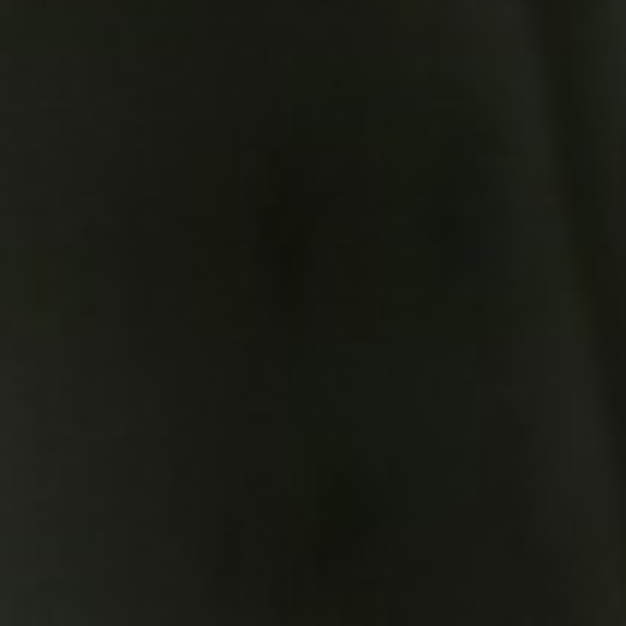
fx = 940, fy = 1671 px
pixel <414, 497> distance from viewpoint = 15.2 cm.
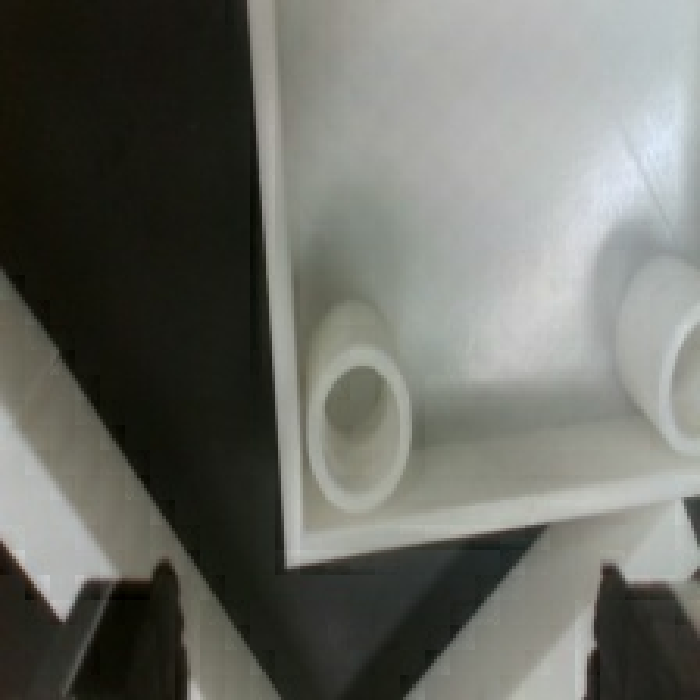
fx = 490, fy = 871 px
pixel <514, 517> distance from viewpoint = 16.5 cm.
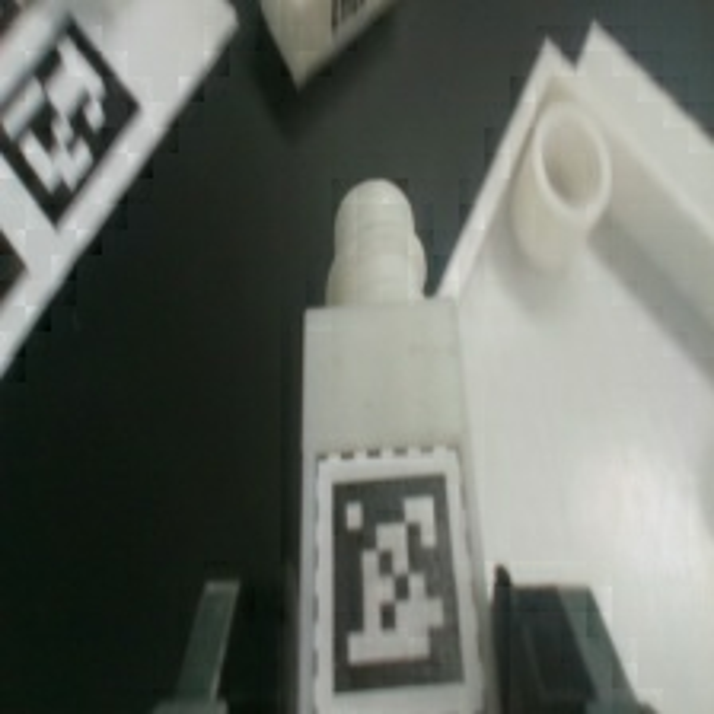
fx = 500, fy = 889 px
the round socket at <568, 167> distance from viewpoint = 22.5 cm.
